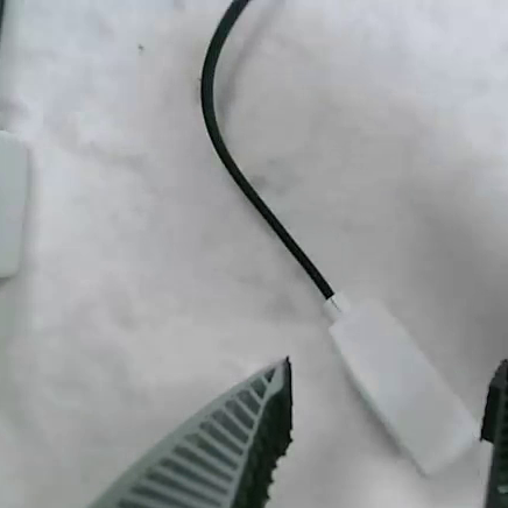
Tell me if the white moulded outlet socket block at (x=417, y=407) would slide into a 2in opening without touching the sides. Yep.
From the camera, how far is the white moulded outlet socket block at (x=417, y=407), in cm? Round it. Approx. 17cm.
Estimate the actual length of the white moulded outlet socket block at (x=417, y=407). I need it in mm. Approx. 65mm.
